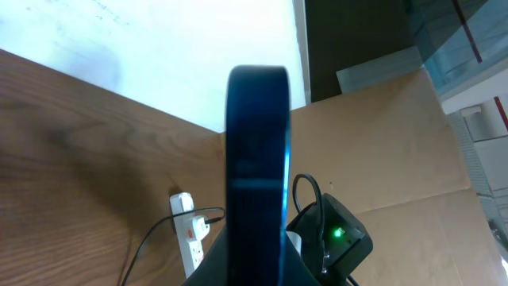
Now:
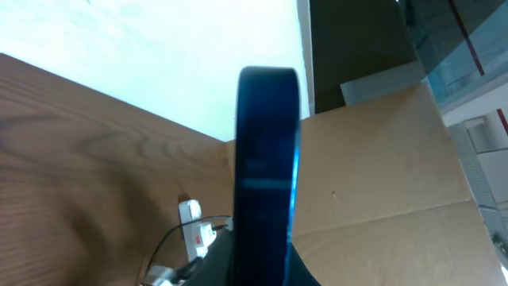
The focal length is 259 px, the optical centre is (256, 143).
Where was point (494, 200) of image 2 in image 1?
[490, 188]
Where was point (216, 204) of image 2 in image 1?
[209, 197]
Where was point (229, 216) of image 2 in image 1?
[223, 209]
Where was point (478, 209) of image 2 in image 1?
[477, 197]
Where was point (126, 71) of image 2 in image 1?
[106, 56]
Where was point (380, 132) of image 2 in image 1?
[378, 120]
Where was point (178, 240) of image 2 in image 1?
[170, 234]
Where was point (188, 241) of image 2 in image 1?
[180, 235]
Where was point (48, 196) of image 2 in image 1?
[18, 192]
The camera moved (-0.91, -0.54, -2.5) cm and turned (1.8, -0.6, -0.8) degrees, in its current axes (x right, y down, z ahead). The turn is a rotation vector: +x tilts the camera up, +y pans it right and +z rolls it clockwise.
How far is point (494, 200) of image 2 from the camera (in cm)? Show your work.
Same point in image 1: (490, 188)
Lens distortion: small
With the camera's turn undone = (490, 188) rotated by (-1.8, 0.6, 0.8) degrees = (496, 200)
Shift in x = 496 − 494 = 2 px, too small to triangulate
Depth ≈ 280.0 cm
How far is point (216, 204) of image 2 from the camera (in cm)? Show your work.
Same point in image 1: (209, 197)
Lens distortion: small
With the camera's turn undone = (209, 197) rotated by (-1.8, 0.6, 0.8) degrees = (211, 205)
Shift in x = 211 − 216 = -5 px, too small to triangulate
Depth ≈ 80.2 cm
